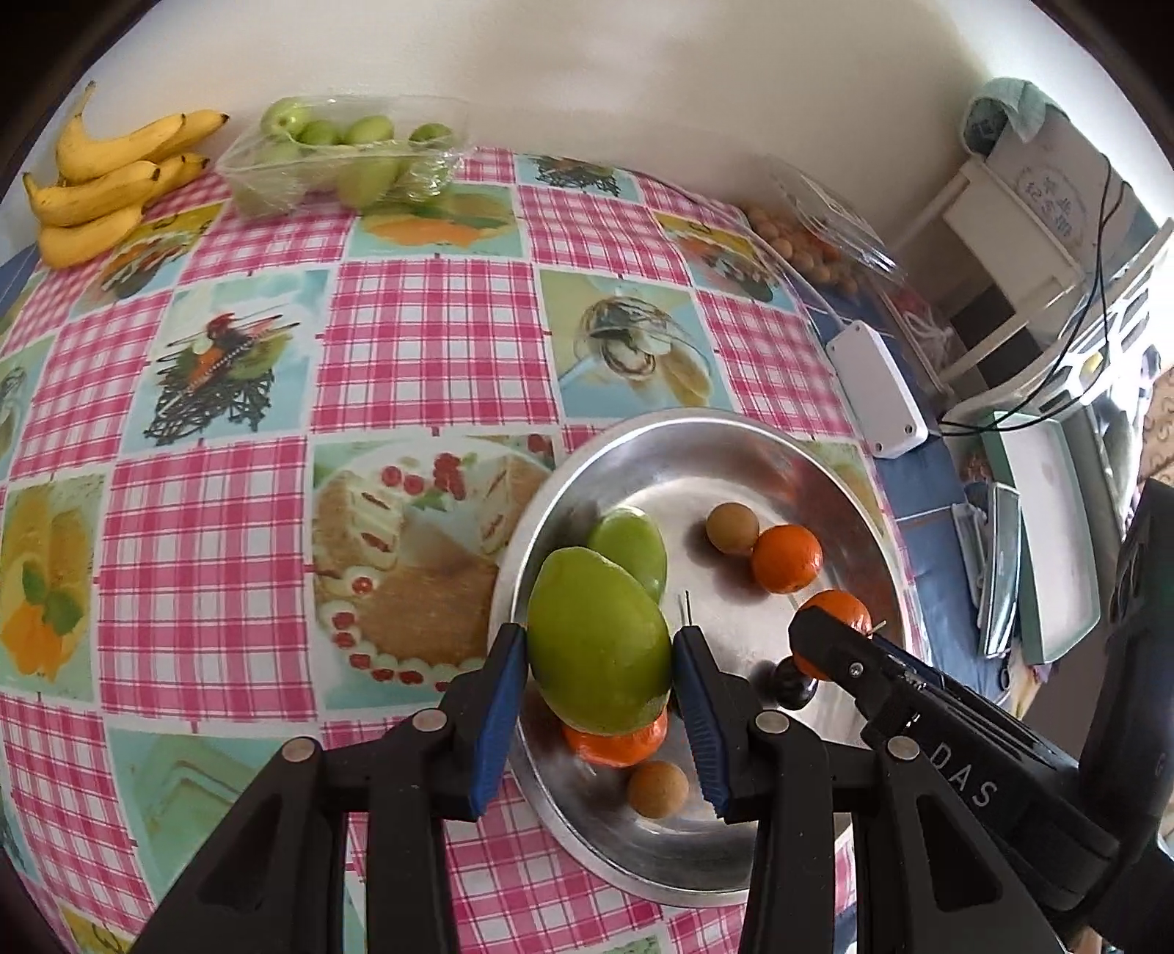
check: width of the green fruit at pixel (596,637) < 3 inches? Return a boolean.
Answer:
True
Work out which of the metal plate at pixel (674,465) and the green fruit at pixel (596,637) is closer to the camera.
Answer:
The green fruit
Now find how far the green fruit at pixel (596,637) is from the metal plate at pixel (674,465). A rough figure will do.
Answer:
Approximately 5 inches
